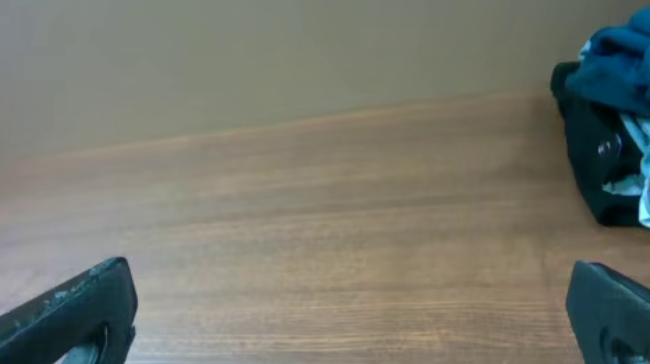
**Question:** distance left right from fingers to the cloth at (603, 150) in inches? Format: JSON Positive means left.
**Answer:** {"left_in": -7.8}

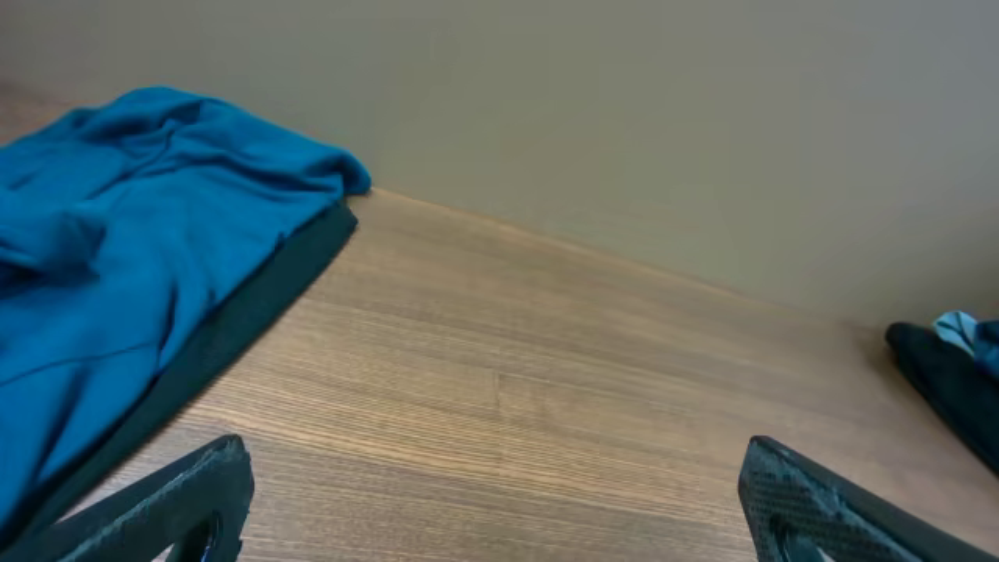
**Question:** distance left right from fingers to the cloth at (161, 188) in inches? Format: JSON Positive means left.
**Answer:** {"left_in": 10.6}

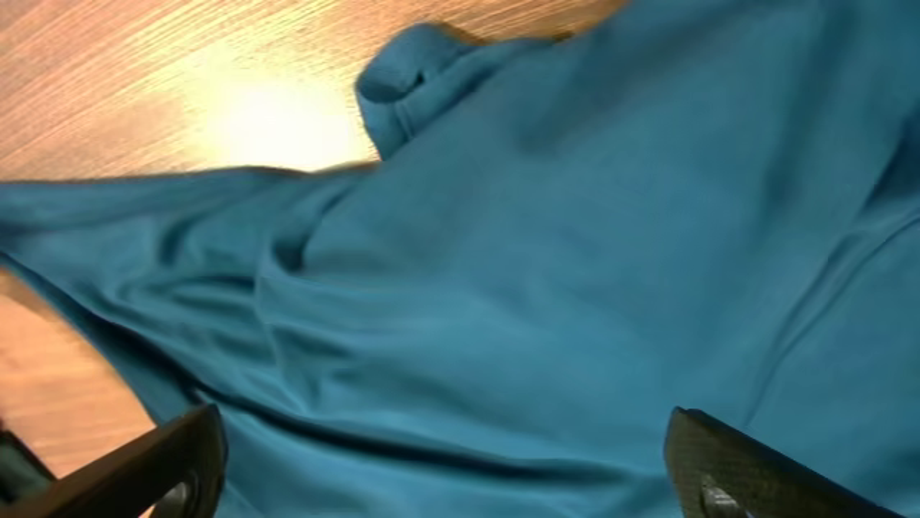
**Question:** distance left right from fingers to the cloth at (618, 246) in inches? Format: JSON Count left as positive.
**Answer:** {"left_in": -3.6}

